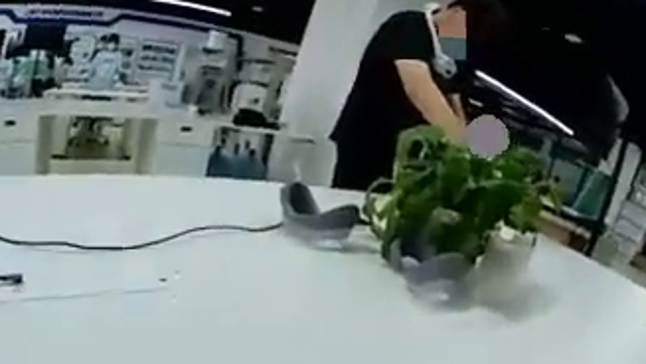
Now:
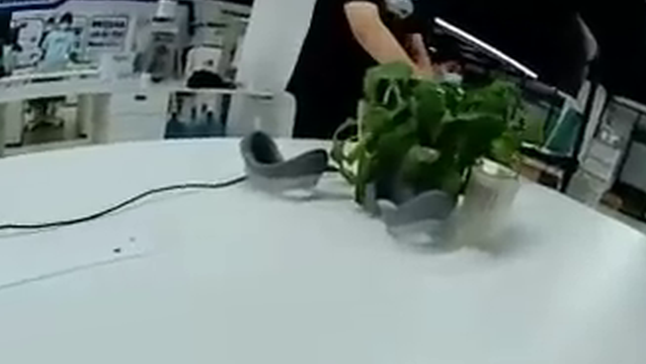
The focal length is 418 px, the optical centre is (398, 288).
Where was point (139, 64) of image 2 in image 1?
[186, 95]
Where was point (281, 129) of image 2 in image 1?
[321, 176]
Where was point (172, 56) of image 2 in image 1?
[219, 90]
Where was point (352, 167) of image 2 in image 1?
[381, 223]
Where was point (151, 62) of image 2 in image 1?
[198, 94]
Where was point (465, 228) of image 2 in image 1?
[481, 288]
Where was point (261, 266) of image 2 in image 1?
[290, 309]
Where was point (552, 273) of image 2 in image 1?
[559, 334]
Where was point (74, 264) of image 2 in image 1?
[122, 287]
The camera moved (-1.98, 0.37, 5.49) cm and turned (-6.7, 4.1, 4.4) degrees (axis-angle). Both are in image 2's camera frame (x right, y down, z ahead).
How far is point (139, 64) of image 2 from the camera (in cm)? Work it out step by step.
Match in image 1: (186, 95)
Lens distortion: too large to triangulate
Depth ≈ 237.5 cm
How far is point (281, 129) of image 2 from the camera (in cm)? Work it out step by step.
Match in image 1: (321, 176)
Lens distortion: too large to triangulate
Depth ≈ 277.4 cm
